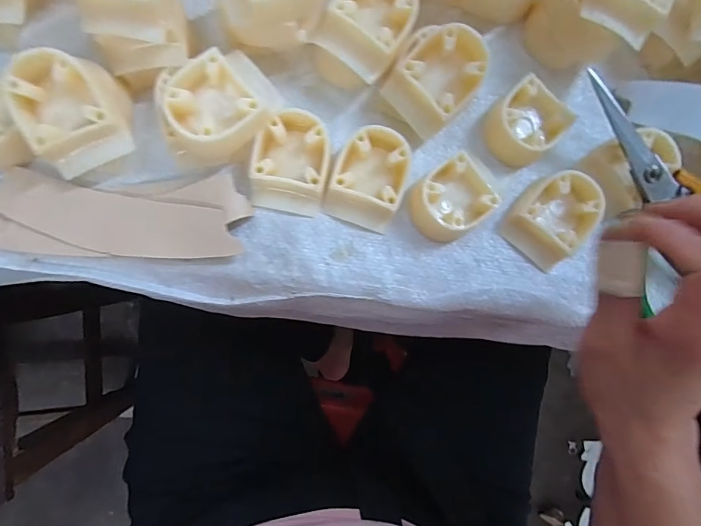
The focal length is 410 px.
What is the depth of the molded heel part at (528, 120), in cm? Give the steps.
Edge pixels: (554, 95), (493, 156)
Actual span ~ 5.8 cm
Span in pixels = sqrt((554 - 493)**2 + (156 - 95)**2) = 86 px
Depth = focal length * actual span / span in pixels = 410 * 5.8 / 86 = 27.7 cm
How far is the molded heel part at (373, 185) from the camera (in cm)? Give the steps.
Edge pixels: (388, 127), (353, 224)
Actual span ~ 6.6 cm
Span in pixels = sqrt((388 - 353)**2 + (224 - 127)**2) = 103 px
Depth = focal length * actual span / span in pixels = 410 * 6.6 / 103 = 26.3 cm
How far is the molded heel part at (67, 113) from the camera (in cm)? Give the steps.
Edge pixels: (32, 48), (88, 171)
Actual span ~ 7.7 cm
Span in pixels = sqrt((88 - 32)**2 + (171 - 48)**2) = 135 px
Depth = focal length * actual span / span in pixels = 410 * 7.7 / 135 = 23.4 cm
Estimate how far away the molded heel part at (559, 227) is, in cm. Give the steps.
Edge pixels: (590, 176), (521, 253)
Actual span ~ 6.8 cm
Span in pixels = sqrt((590 - 521)**2 + (253 - 176)**2) = 103 px
Depth = focal length * actual span / span in pixels = 410 * 6.8 / 103 = 27.1 cm
